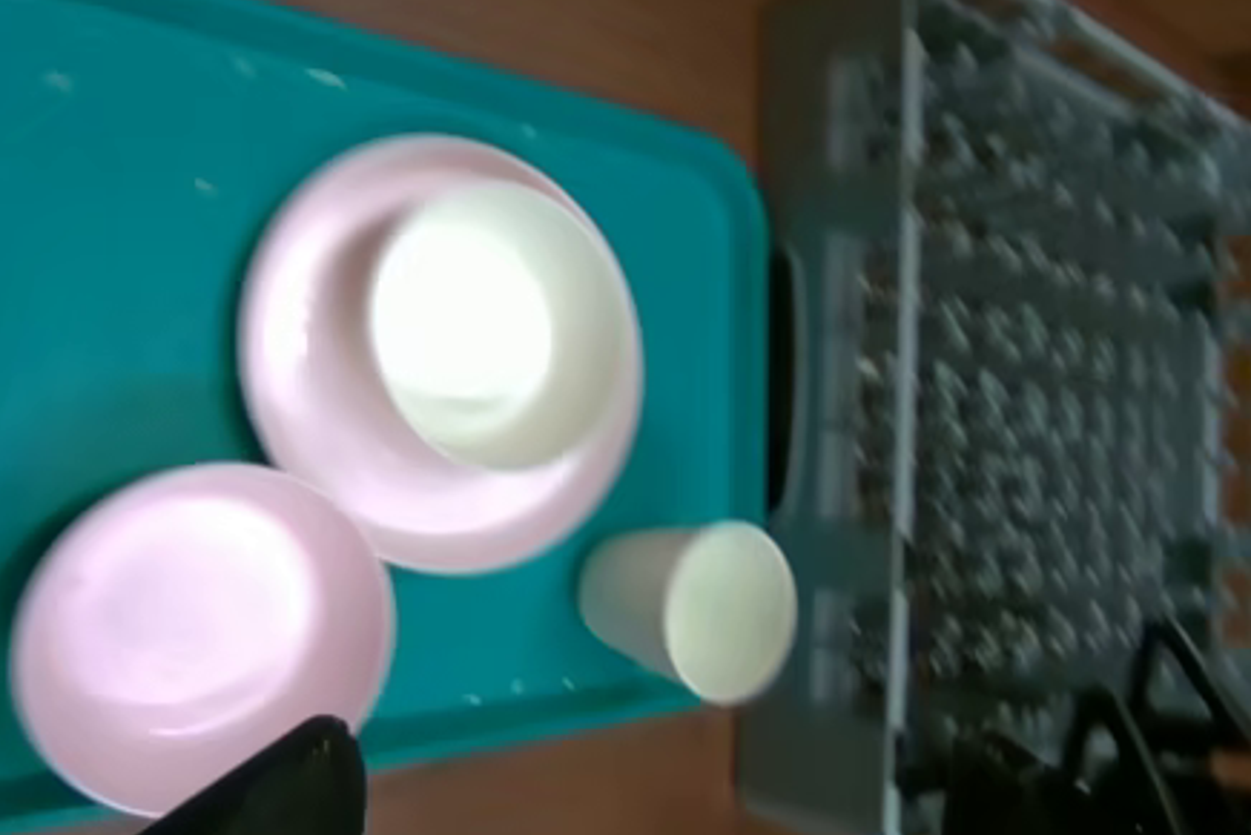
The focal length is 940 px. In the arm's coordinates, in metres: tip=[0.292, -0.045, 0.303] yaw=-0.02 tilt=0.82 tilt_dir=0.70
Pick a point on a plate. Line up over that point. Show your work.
Plate: at (311, 351)
Going straight down, the gripper lands at: (124, 552)
Gap right in the picture ≈ 0.065 m
Gap up in the picture ≈ 0.077 m
Picture right, in the arm's axes = (cos(yaw), sin(yaw)) = (cos(-0.02), sin(-0.02)) = (1.000, -0.020)
Picture up, in the arm's axes = (-sin(yaw), cos(yaw)) = (0.020, 1.000)
Move = gap right × picture right + gap up × picture up = 0.065 × (1.000, -0.020) + 0.077 × (0.020, 1.000) = (0.067, 0.076) m
Goal = tip + move = (0.292, -0.045) + (0.067, 0.076) = (0.359, 0.031) m
Distance to move = √(0.067² + 0.076²) = 0.101 m
Already lined up (within 0.02 m)? 0.101 ≥ 0.02, so no
